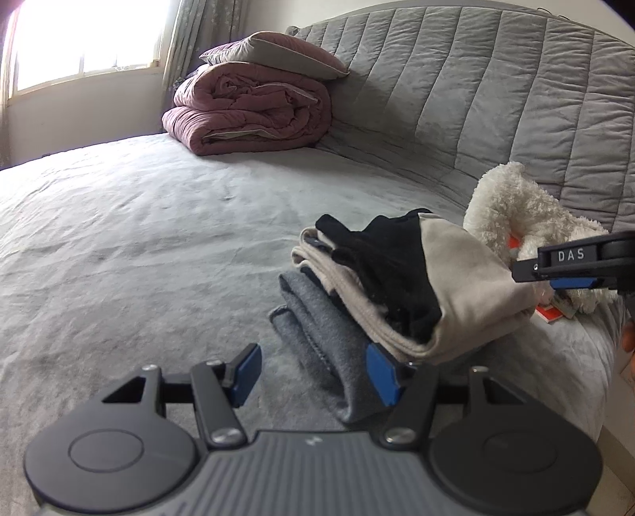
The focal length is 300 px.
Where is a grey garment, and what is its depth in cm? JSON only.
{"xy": [329, 343], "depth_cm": 19.9}
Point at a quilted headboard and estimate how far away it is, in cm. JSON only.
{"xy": [472, 88], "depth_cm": 57.1}
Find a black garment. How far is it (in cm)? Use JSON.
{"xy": [387, 258], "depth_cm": 22.0}
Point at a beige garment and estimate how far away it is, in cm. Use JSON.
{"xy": [483, 305], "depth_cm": 19.2}
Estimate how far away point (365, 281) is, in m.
0.20
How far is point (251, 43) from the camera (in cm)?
68.5
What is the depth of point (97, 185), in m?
0.54
